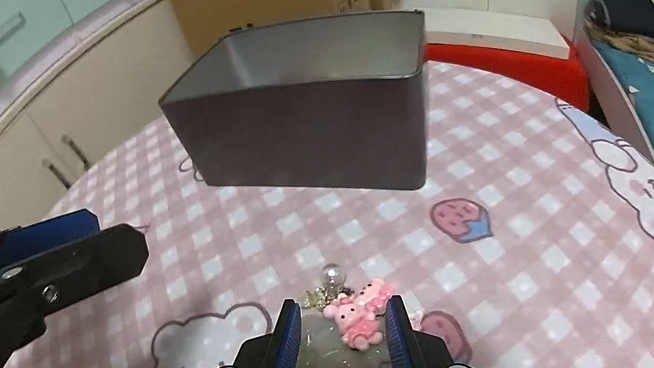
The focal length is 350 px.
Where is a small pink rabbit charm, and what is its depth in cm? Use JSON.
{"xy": [359, 326], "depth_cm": 12.9}
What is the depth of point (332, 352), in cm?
13.1
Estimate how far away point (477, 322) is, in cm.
13.4
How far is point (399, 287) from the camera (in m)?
0.151
